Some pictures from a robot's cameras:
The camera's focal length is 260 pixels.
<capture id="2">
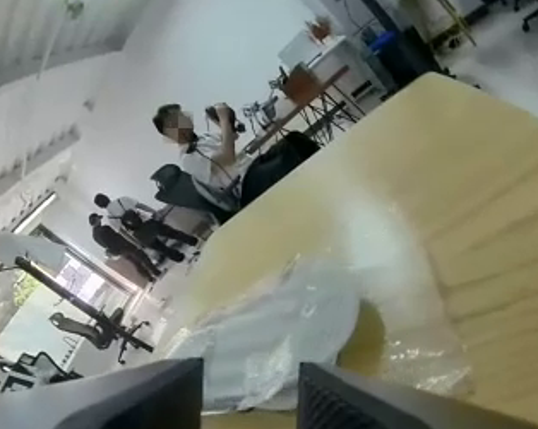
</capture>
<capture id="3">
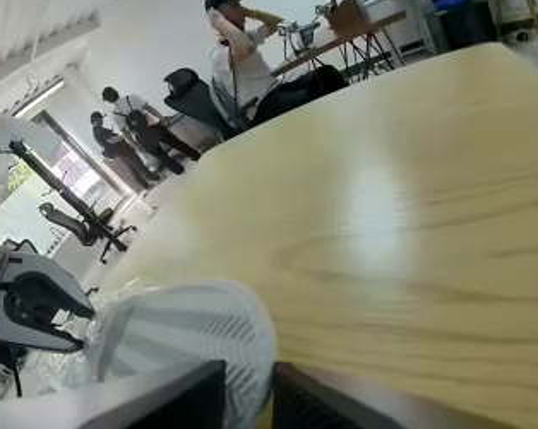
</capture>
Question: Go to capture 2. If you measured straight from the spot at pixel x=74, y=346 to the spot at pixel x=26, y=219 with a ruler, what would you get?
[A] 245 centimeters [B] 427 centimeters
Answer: A

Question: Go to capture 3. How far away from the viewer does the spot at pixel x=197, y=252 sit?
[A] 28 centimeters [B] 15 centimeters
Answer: A

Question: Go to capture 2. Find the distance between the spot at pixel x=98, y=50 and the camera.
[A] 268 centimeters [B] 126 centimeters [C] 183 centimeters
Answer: A

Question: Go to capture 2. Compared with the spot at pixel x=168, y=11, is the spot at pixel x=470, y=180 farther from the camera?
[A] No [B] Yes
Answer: A

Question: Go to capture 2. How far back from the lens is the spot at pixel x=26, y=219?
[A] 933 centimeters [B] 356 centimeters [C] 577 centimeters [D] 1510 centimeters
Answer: B

